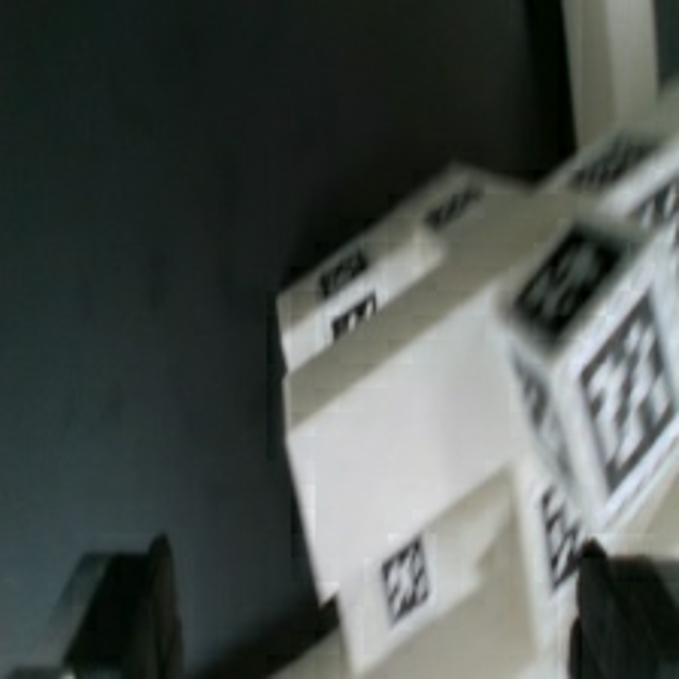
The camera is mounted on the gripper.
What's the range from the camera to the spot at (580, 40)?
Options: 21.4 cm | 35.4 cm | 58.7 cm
21.4 cm
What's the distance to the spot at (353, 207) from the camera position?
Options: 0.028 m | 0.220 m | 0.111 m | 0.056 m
0.220 m
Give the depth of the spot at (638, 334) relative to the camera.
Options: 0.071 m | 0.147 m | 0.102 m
0.102 m
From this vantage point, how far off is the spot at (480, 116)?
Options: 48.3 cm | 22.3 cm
22.3 cm
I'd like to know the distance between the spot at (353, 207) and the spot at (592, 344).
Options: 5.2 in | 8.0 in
5.2 in
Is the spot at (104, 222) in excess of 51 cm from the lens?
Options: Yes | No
No
